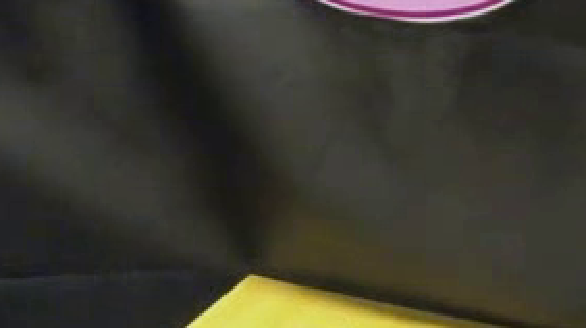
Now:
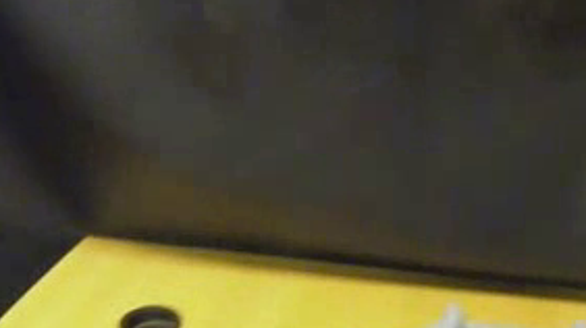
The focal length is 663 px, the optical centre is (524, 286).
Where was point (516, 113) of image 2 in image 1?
out of view
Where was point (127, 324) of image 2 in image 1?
out of view
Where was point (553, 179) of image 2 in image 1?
out of view
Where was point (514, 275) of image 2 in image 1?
out of view
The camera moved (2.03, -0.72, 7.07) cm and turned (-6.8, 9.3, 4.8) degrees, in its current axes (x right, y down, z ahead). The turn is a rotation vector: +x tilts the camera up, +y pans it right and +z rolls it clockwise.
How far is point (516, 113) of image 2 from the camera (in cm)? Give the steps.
In image 1: out of view, so can't triangulate
Estimated depth ≈ 49.1 cm
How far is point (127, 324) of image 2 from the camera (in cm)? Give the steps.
In image 1: out of view, so can't triangulate
Estimated depth ≈ 45.6 cm
